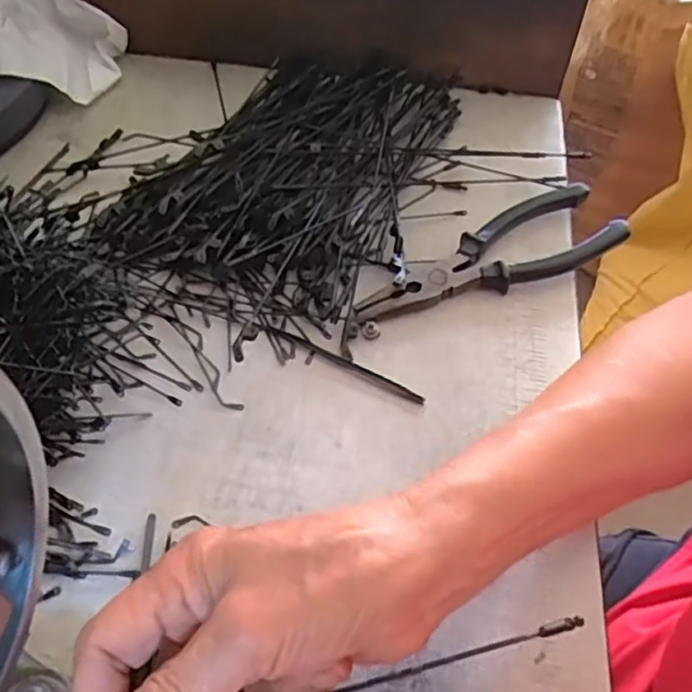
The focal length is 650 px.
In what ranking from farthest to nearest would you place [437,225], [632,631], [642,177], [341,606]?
[642,177]
[437,225]
[632,631]
[341,606]

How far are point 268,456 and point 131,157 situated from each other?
0.26 meters

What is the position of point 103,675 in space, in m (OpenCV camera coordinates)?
(-0.076, 0.103, 0.211)

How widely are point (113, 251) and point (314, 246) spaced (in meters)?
0.12

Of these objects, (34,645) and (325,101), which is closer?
(34,645)

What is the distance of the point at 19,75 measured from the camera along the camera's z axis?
17.82 inches

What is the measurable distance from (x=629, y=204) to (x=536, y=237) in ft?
3.03

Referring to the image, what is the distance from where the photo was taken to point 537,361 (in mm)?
373

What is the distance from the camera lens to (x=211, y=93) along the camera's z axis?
19.32 inches

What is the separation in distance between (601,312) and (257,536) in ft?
3.47

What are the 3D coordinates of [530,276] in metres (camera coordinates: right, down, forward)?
(0.114, -0.043, 0.397)

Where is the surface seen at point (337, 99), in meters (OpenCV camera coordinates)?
(-0.006, -0.181, 0.464)

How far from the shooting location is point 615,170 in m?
1.16

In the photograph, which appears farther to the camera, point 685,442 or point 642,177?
point 642,177

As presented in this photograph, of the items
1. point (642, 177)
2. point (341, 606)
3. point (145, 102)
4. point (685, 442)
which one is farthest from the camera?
point (642, 177)

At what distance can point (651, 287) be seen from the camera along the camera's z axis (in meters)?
1.13

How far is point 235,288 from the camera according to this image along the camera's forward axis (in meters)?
0.39

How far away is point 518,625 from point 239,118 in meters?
0.36

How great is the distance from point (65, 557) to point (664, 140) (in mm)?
1135

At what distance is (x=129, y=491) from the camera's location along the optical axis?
0.32 metres

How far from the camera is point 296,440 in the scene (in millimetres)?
340

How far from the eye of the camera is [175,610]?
8.51 inches

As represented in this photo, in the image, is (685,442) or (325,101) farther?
(325,101)
